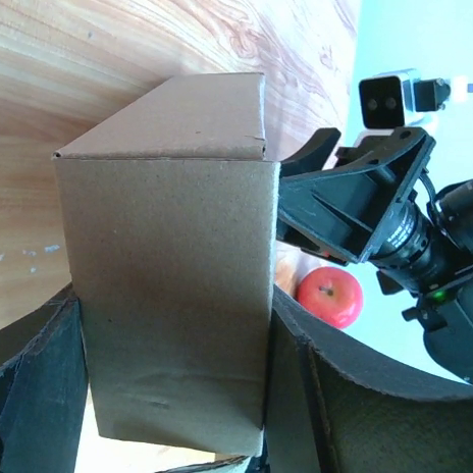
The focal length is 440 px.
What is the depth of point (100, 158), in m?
0.098
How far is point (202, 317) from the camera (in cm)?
11.2
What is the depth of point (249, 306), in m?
0.110
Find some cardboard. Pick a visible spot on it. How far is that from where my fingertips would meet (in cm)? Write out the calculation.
Where the fingertips would meet: at (173, 284), depth ≈ 14.9 cm
Cardboard: at (168, 179), depth ≈ 9.8 cm
Ahead = object depth - fingertip depth = 9.8 - 14.9 = -5.1 cm
Right of the fingertips ≈ -0.1 cm
Down from the fingertips ≈ -2.9 cm
Total distance = sqrt(ahead^2 + right^2 + down^2) = sqrt((-5.1)^2 + (-0.1)^2 + (-2.9)^2) = 5.9 cm
